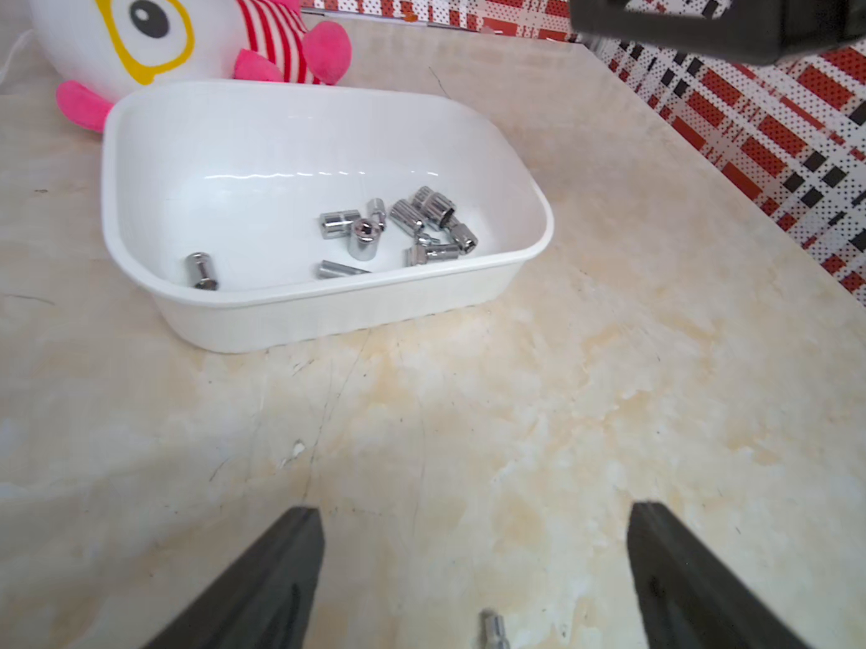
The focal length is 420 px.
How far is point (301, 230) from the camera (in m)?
0.293
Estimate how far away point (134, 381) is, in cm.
20.9
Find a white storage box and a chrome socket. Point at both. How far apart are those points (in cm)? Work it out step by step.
White storage box: pixel (228, 159), depth ≈ 29.0 cm
Chrome socket: pixel (195, 260), depth ≈ 24.2 cm
Difference in the image plane ≈ 6.9 cm
Depth difference = 29.0 - 24.2 = 4.8 cm
Total distance = sqrt(difference in the image plane^2 + depth difference^2) = sqrt(6.9^2 + 4.8^2) = 8.4 cm
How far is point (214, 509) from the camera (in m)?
0.189
